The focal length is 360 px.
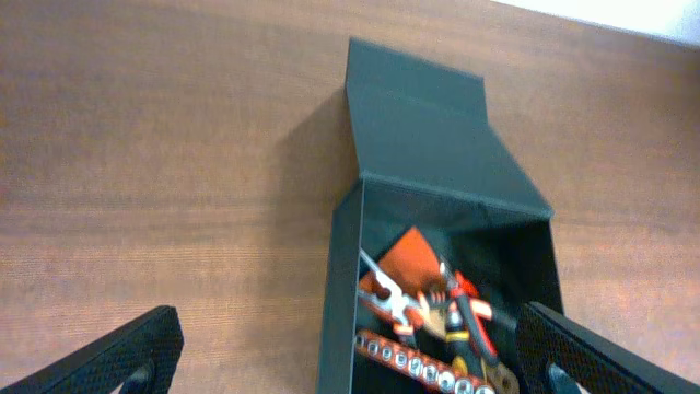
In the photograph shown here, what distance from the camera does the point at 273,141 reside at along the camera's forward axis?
374mm

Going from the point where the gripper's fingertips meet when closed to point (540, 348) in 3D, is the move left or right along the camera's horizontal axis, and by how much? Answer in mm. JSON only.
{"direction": "right", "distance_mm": 46}

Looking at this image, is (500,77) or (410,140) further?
(500,77)

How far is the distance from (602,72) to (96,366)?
776mm

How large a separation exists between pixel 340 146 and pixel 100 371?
1.131 ft

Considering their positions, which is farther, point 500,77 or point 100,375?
point 500,77

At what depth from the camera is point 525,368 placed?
0.301ft

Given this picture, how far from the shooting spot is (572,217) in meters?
0.46

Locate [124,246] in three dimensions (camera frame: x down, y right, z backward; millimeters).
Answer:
(41, -191, -296)

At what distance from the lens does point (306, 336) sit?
0.31 m

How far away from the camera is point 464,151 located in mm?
378

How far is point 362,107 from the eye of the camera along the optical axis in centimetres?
38.9

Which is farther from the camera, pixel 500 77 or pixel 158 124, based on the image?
pixel 500 77

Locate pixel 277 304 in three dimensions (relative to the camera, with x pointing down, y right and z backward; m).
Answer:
(0.095, -0.066, -0.315)

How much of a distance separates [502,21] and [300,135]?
42.6cm

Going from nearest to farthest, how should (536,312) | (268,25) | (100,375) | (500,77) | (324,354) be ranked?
(100,375)
(536,312)
(324,354)
(268,25)
(500,77)

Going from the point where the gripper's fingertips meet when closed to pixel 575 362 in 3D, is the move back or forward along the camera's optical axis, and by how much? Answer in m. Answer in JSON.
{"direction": "back", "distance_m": 0.024}

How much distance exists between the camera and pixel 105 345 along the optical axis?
6.9 centimetres

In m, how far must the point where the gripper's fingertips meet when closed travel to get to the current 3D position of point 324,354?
0.23

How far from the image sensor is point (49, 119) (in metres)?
0.32

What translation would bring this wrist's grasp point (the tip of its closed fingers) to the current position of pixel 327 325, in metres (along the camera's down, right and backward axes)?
(0.077, -0.020, -0.212)

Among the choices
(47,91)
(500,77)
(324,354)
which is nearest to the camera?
(324,354)

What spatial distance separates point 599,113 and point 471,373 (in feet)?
1.63

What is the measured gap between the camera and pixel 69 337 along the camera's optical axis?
26.2 centimetres

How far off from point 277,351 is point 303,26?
37.6 centimetres

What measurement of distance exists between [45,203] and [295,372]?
0.823 feet

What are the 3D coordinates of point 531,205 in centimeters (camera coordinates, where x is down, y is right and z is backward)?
(0.7, 17.1, -33.6)
